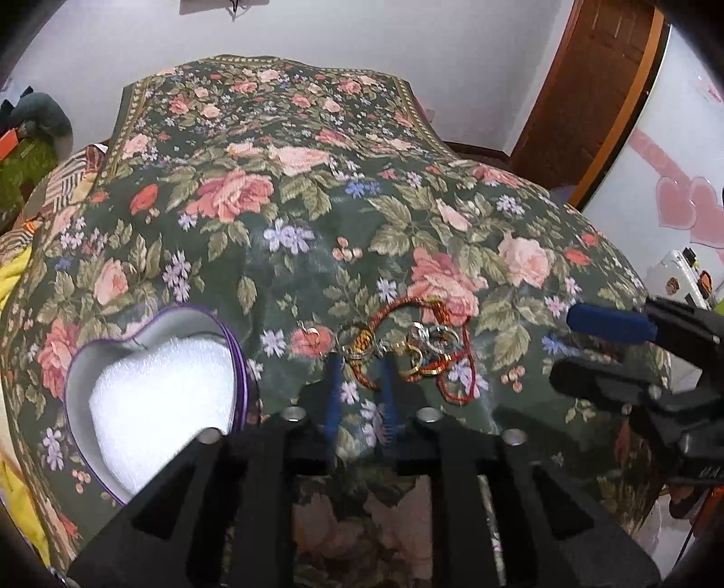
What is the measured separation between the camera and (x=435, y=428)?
0.236 feet

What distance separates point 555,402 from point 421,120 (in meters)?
0.721

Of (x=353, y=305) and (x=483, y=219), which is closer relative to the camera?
(x=353, y=305)

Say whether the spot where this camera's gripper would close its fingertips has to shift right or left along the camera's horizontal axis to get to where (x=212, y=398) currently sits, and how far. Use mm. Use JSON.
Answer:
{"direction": "left", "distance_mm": 60}

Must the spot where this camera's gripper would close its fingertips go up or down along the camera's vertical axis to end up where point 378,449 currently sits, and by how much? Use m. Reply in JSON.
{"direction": "down", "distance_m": 0.040}

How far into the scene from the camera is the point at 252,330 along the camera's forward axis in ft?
0.468

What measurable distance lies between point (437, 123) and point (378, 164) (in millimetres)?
1750

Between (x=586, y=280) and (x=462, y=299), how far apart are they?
0.097 metres

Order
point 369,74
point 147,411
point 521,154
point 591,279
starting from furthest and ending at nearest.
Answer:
point 521,154
point 369,74
point 591,279
point 147,411

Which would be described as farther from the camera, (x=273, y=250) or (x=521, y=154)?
(x=521, y=154)

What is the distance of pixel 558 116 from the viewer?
4.189 feet

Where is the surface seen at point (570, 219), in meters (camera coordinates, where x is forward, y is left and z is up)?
(0.216, -0.208, 0.072)

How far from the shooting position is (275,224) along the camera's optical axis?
0.159 metres

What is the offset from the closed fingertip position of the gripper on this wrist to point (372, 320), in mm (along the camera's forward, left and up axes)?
(33, -6, 18)

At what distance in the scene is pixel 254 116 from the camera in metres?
0.405

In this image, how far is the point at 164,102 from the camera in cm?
33.9

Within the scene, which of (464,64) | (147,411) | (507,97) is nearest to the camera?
(147,411)

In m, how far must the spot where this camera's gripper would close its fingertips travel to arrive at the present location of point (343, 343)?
0.026

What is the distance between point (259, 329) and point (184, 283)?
56mm

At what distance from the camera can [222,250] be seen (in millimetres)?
147

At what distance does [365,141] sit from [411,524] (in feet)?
1.814

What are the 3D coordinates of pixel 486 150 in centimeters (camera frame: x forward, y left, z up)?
(185.0, -98.2, 112.3)

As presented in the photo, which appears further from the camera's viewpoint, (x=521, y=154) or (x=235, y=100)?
(x=521, y=154)

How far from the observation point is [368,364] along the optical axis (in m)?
0.148

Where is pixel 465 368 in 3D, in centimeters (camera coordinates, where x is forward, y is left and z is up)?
(15.6, -6.2, -4.7)

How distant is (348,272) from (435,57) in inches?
67.54

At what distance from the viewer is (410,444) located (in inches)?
2.78
